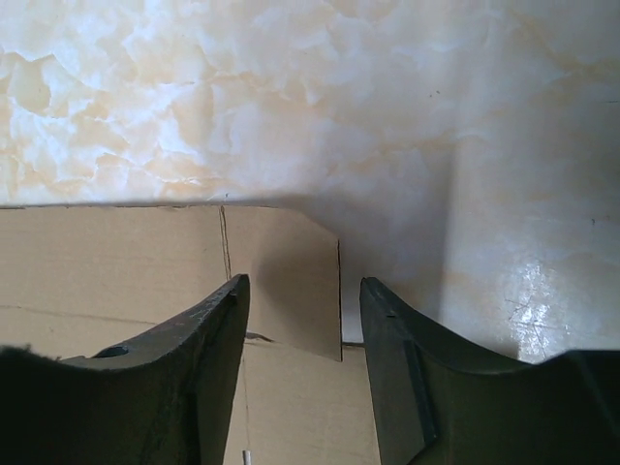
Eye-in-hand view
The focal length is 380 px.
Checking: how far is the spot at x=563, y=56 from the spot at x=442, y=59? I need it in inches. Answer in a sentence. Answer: The estimated distance from the spot at x=442, y=59 to the spot at x=563, y=56 is 1.4 inches.
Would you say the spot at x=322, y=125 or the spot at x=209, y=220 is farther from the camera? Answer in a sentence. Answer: Out of the spot at x=322, y=125 and the spot at x=209, y=220, the one further from the camera is the spot at x=209, y=220.
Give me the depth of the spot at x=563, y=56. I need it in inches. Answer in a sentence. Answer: The estimated depth of the spot at x=563, y=56 from the camera is 4.7 inches.
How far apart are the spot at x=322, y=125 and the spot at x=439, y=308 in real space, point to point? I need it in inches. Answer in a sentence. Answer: The straight-line distance between the spot at x=322, y=125 and the spot at x=439, y=308 is 3.3 inches.
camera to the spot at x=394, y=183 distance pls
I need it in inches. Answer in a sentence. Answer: Looking through the camera, the spot at x=394, y=183 is about 5.6 inches away.
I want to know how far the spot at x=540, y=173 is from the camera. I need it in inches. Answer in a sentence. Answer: The estimated depth of the spot at x=540, y=173 from the camera is 5.0 inches.
